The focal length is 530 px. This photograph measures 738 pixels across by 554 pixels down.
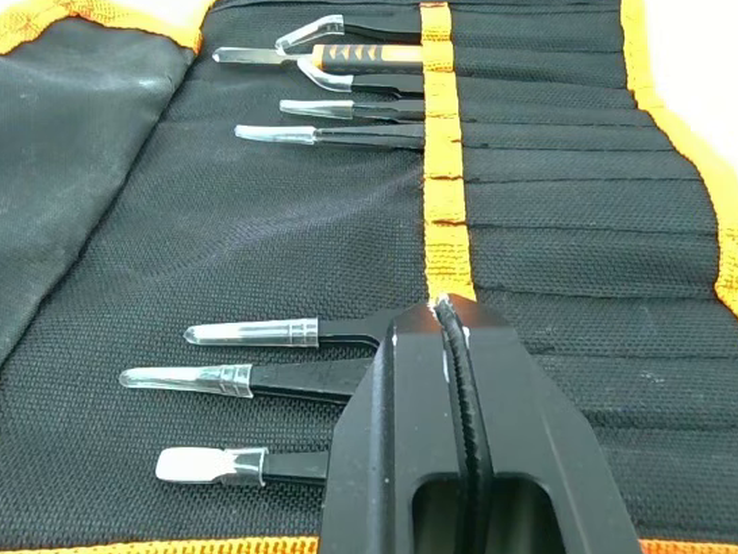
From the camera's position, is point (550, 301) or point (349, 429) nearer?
point (349, 429)

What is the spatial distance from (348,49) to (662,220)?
4.65 inches

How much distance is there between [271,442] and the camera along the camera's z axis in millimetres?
103

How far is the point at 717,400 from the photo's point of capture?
0.102 metres

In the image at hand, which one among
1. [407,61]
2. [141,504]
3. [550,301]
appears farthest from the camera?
[407,61]

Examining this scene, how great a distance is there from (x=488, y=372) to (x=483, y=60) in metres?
0.146

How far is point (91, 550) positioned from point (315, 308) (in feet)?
0.197

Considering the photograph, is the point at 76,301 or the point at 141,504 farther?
the point at 76,301

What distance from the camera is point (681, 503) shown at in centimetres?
9.0

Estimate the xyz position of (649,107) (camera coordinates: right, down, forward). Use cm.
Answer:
(9.0, -5.4, 16.7)

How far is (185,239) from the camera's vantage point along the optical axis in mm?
138

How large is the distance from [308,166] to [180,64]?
73 millimetres

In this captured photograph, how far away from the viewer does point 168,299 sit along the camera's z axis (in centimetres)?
12.2

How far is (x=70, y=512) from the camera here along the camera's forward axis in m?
0.095

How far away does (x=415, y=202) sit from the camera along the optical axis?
13.7 centimetres

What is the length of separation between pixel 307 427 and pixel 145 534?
3.3cm

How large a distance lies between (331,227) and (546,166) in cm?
6.0

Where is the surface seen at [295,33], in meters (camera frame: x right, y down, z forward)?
(-0.027, -0.089, 0.194)

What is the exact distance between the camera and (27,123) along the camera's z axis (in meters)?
0.160

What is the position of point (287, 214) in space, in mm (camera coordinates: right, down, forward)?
(-21, -16, 141)

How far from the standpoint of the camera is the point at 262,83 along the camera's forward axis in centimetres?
18.3

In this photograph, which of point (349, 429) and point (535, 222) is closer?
point (349, 429)

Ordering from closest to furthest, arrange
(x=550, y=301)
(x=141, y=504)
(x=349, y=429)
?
(x=349, y=429), (x=141, y=504), (x=550, y=301)
